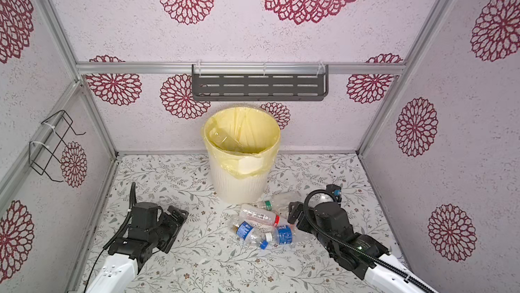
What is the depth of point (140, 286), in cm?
85.1
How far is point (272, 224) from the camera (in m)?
0.96
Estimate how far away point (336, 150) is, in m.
1.28
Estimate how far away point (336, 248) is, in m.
0.58
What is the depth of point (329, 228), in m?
0.59
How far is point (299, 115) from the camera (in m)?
1.14
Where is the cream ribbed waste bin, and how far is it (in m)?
(223, 184), 1.108 m
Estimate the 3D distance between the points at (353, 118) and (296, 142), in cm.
25.9
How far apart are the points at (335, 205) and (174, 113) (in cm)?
77.8
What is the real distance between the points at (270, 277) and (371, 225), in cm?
45.3
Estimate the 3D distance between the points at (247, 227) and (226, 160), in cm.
26.0
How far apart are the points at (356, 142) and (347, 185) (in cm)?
26.0
